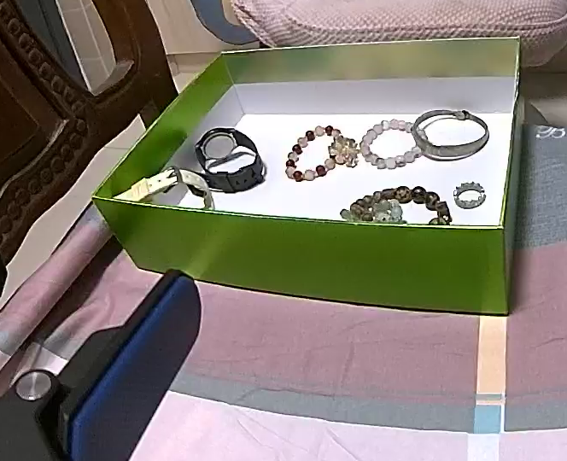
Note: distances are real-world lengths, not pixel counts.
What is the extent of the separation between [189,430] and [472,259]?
0.189 metres

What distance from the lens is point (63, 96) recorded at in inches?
15.42

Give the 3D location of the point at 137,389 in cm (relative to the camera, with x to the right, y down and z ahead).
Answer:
(-2.7, 2.9, 8.9)

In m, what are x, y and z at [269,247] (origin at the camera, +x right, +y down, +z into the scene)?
(-0.008, 0.010, 0.309)

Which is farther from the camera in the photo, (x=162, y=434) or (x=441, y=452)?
(x=162, y=434)

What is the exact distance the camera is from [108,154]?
0.486m

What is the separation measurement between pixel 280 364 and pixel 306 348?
19 mm

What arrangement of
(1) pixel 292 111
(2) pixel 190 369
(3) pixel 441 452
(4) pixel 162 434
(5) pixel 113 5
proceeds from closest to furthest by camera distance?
1. (3) pixel 441 452
2. (4) pixel 162 434
3. (2) pixel 190 369
4. (5) pixel 113 5
5. (1) pixel 292 111

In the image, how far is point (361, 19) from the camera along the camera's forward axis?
0.456 meters

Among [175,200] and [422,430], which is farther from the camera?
[175,200]

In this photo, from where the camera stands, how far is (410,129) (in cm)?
42.3

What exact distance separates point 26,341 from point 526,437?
1.087ft

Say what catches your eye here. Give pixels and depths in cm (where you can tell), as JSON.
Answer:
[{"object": "black watch", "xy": [230, 159], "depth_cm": 47.1}, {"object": "checked pink cloth", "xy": [382, 429], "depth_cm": 26.1}, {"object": "cream watch", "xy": [181, 178], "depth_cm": 37.1}, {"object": "silver bangle", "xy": [452, 136]}, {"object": "red-and-pink bead bracelet", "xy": [315, 152]}, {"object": "small ring", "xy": [470, 198]}]

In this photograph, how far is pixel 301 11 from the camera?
49.4 cm

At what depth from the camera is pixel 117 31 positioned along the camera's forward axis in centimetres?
44.7

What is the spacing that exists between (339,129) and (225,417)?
0.266 metres

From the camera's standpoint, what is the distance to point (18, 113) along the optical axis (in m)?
0.360

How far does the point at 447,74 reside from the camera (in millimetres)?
400
